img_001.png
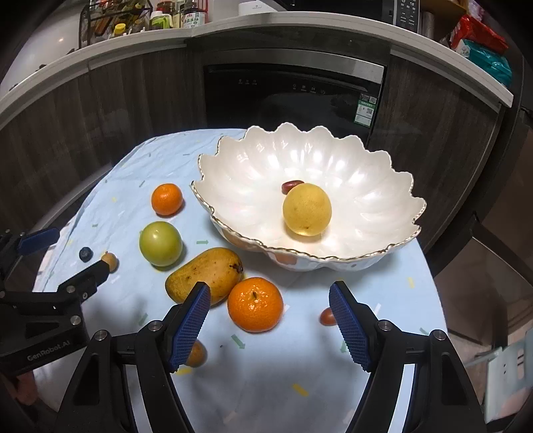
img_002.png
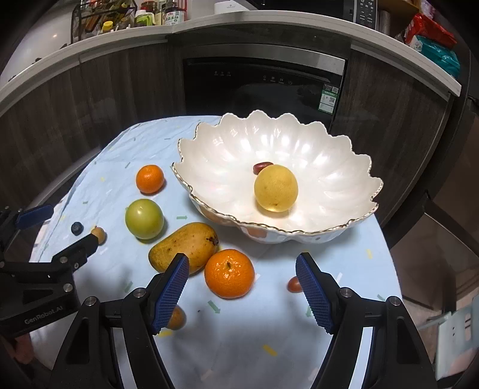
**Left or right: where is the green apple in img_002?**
left

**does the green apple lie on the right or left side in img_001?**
left

